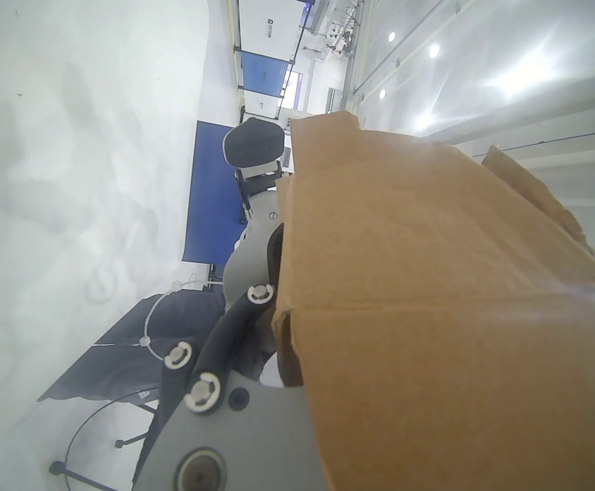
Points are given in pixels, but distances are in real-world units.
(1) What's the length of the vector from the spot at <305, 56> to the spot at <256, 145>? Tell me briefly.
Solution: Roughly 8.548 meters.
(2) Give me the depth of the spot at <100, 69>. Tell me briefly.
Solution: Looks like 0.190 meters.
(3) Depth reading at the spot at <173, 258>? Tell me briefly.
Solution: 0.510 meters or so.
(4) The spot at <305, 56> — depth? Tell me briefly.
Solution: It's about 6.573 meters away.
